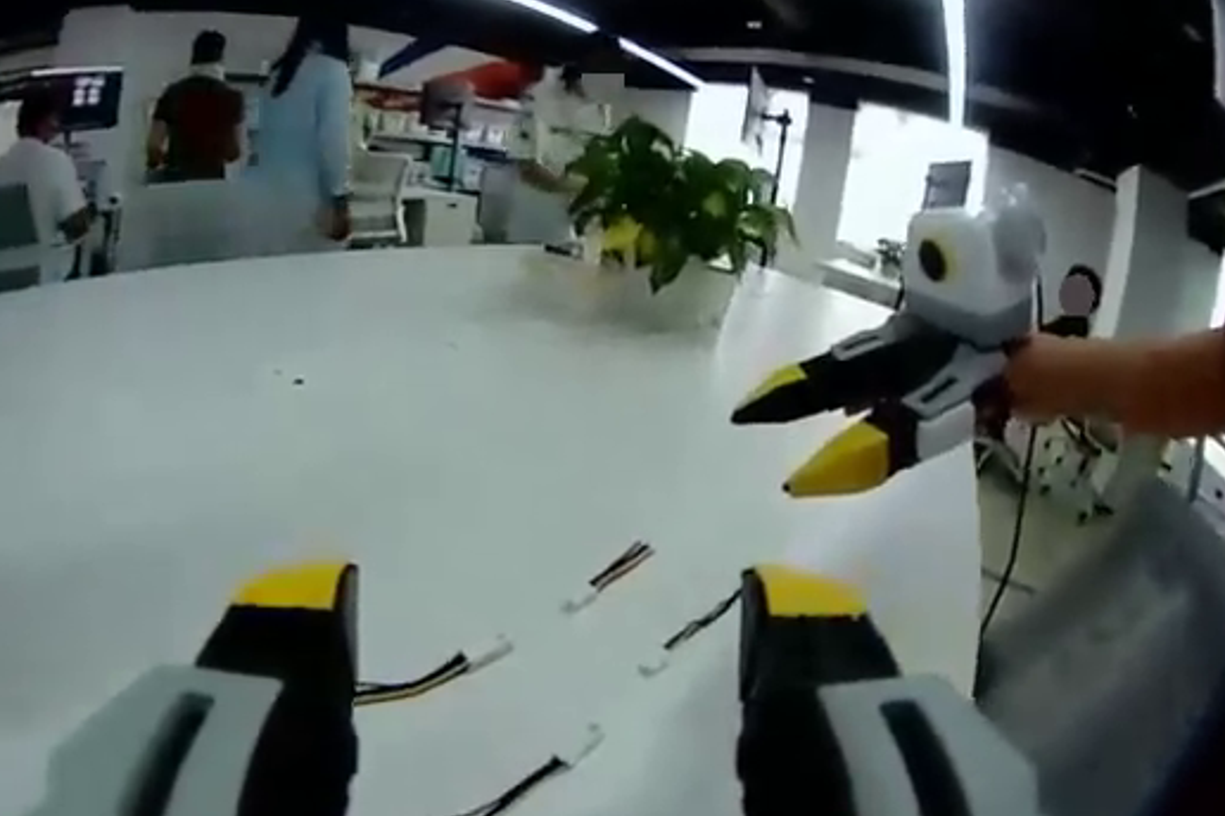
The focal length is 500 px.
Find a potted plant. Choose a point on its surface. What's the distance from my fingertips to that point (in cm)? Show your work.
Where the fingertips would meet: at (548, 531), depth ~ 12.4 cm
Potted plant: at (673, 205), depth ~ 71.7 cm
Forward = object depth - fingertip depth = 71.7 - 12.4 = 59.3 cm
Right of the fingertips ~ 17.4 cm
Down from the fingertips ~ -25.0 cm
Straight-line distance = sqrt(forward**2 + right**2 + down**2) = sqrt(59.3**2 + 17.4**2 + (-25.0)**2) = 66.7 cm
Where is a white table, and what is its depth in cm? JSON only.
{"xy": [160, 437], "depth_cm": 30.9}
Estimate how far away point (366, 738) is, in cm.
15.1
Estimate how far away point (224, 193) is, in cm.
96.2
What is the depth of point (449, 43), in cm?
523.3
